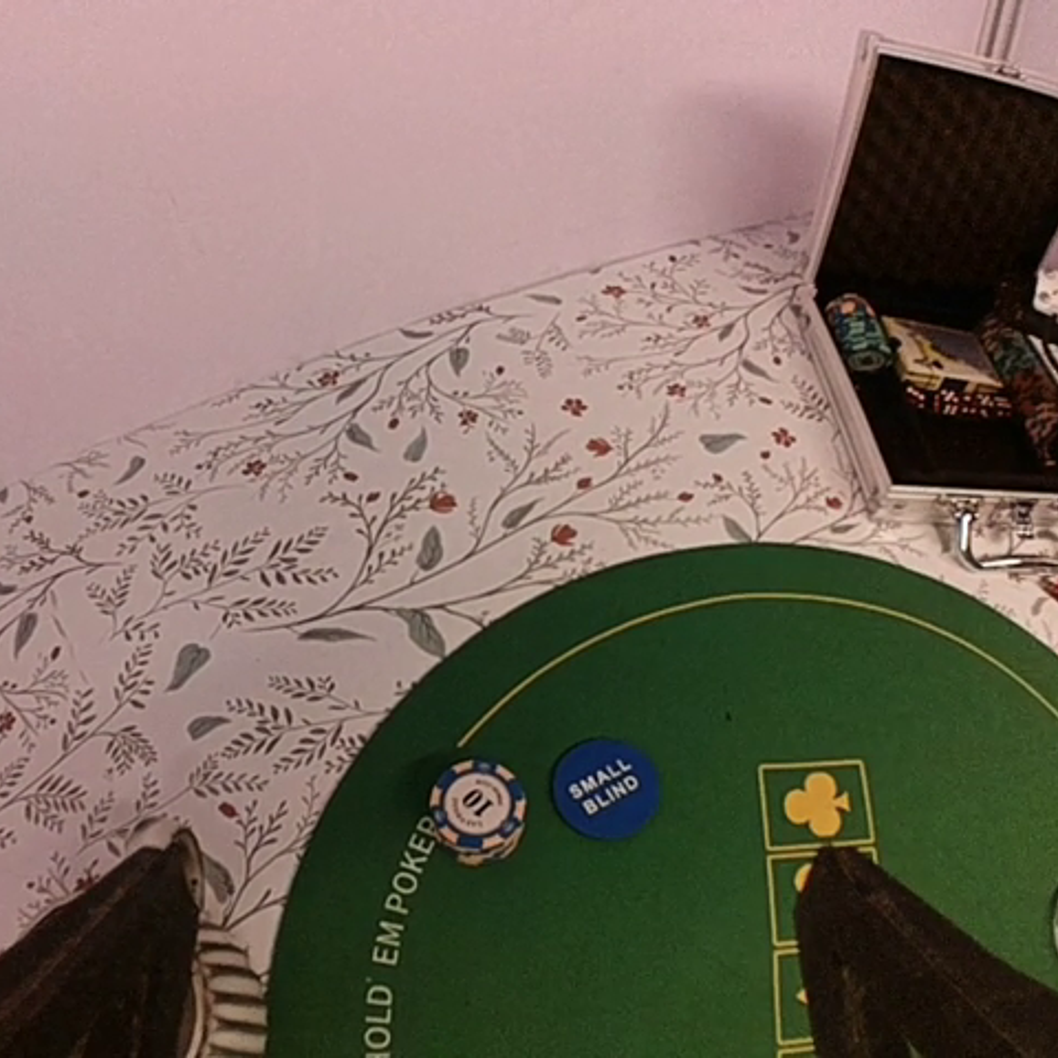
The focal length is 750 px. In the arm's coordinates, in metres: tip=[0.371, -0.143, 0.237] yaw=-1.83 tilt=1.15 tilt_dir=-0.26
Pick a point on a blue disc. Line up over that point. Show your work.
Blue disc: pixel (605, 776)
Where the gripper would land: (501, 999)
Gap right in the picture ≈ 0.048 m
Gap up in the picture ≈ 0.101 m
Picture right, in the arm's axes = (cos(yaw), sin(yaw)) = (cos(-1.83), sin(-1.83)) = (-0.256, -0.967)
Picture up, in the arm's axes = (-sin(yaw), cos(yaw)) = (0.967, -0.256)
Move = gap right × picture right + gap up × picture up = 0.048 × (-0.256, -0.967) + 0.101 × (0.967, -0.256) = (0.085, -0.072) m
New position = tip + move = (0.371, -0.143) + (0.085, -0.072) = (0.456, -0.215) m
Length of the move = √(0.085² + (-0.072)²) = 0.111 m
Lined up before moving (within 0.02 m)? 0.111 ≥ 0.02, so no
